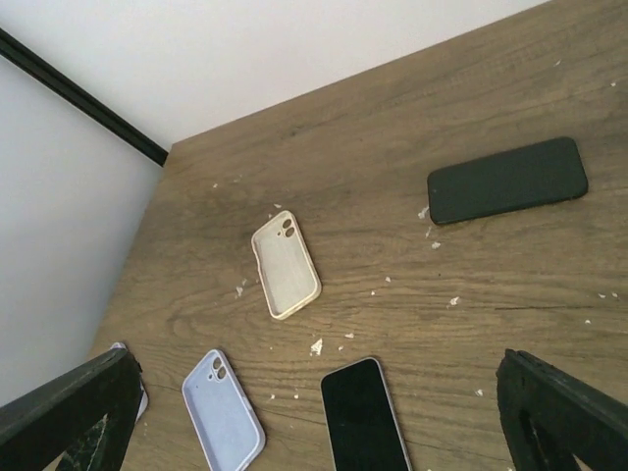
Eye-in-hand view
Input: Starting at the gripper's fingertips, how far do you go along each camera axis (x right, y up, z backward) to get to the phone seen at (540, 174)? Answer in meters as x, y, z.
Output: 0.226, 0.095, -0.283
